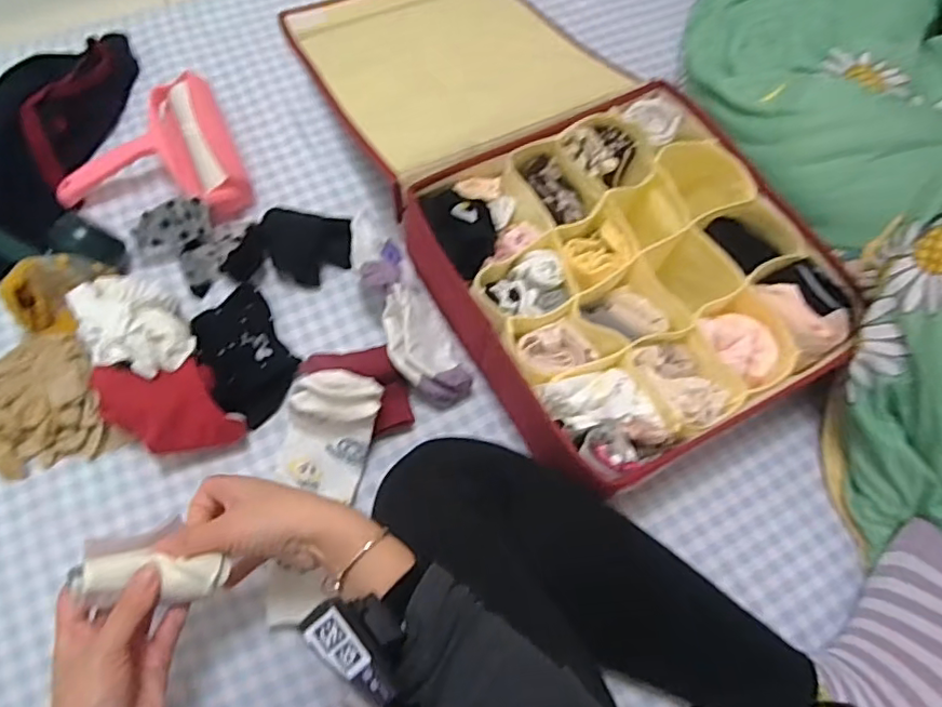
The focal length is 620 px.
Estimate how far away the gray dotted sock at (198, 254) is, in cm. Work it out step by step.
Endpoints: (149, 209), (251, 280)
True size ≈ 13.1 cm
Size in pixels = √((251 - 149)² + (280 - 209)²) = 124 px
Depth = focal length · true size / size in pixels = 620 · 13.1 / 124 = 65.5 cm
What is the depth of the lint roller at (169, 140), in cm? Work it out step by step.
Endpoints: (57, 190), (253, 190)
True size ≈ 21.8 cm
Size in pixels = 253 - 57 = 196 px
Depth = focal length · true size / size in pixels = 620 · 21.8 / 196 = 69.0 cm
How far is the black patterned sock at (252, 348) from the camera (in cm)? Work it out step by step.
Endpoints: (210, 308), (271, 417)
True size ≈ 12.3 cm
Size in pixels = √((271 - 210)² + (417 - 308)²) = 125 px
Depth = focal length · true size / size in pixels = 620 · 12.3 / 125 = 61.0 cm
